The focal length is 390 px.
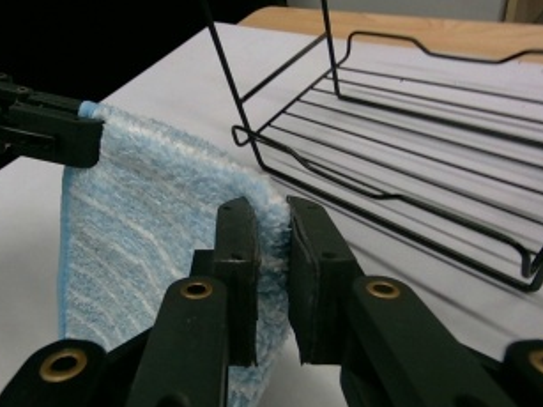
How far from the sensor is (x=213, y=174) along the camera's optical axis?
12.5 centimetres

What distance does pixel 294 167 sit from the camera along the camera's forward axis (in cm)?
31.2

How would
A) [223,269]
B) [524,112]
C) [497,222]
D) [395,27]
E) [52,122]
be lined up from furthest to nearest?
[395,27] > [524,112] > [497,222] > [52,122] > [223,269]

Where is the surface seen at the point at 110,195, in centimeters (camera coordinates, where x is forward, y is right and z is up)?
(16.6, -7.2, 0.4)

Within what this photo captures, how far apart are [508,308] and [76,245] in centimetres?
21.5

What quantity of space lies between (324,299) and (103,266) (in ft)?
0.421

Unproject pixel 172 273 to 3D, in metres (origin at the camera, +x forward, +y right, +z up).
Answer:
(0.155, -0.041, -0.029)

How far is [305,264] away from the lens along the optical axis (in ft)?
0.274

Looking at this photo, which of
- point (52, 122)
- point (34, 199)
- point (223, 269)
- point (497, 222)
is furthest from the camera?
point (34, 199)

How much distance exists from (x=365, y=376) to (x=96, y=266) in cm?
14.2

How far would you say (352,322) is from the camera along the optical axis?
0.070 m

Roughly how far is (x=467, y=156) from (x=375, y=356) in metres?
0.252

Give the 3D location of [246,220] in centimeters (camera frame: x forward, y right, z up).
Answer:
(9.4, -0.6, -0.4)

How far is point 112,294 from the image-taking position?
6.70 inches

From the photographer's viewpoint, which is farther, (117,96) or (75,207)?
(117,96)

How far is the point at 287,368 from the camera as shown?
20.5cm

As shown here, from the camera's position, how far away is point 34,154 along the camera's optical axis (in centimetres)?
16.4

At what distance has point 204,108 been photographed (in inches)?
16.11

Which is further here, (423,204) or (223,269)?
(423,204)

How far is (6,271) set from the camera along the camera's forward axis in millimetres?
307

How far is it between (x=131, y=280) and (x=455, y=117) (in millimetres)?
263

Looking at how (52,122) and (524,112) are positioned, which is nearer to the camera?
(52,122)
